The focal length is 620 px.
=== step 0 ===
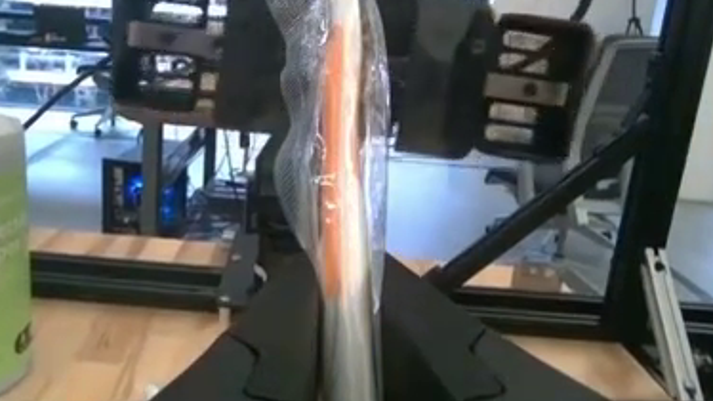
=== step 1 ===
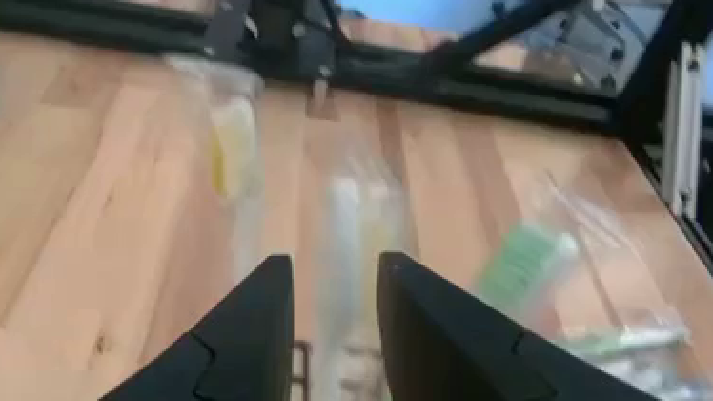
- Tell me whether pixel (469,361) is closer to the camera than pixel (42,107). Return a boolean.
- true
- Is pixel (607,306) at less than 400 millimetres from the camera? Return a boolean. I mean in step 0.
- false
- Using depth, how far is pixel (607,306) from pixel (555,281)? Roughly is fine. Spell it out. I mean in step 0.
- eighty-nine millimetres
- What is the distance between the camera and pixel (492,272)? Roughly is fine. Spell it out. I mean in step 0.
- seven hundred eighty millimetres
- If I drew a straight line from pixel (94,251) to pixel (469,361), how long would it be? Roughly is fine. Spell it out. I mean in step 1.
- three hundred fifty millimetres
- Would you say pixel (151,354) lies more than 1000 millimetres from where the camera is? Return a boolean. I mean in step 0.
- false
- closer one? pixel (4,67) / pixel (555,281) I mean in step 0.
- pixel (555,281)
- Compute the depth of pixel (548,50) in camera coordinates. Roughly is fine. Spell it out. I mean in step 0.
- two hundred forty-seven millimetres
